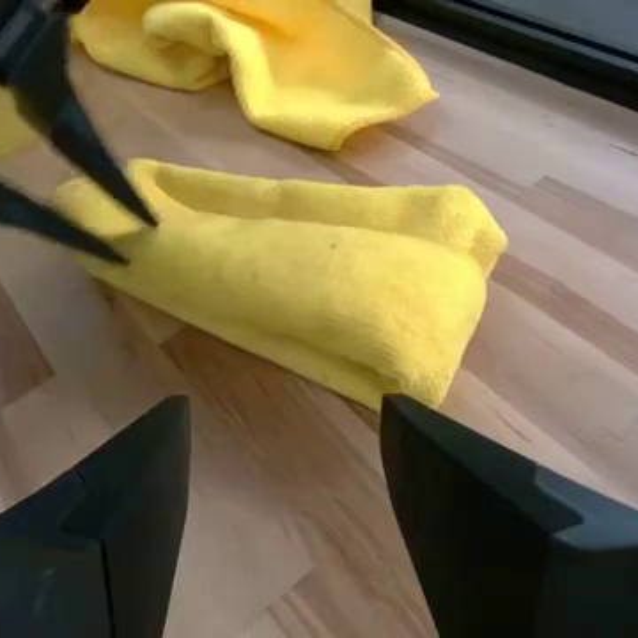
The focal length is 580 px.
[INFO] the yellow towel near column 330, row 273 lateral offset from jaws (m; positive means left): -0.02
[INFO] the yellow towel near column 330, row 273 axial distance ahead of gripper (m): 0.10
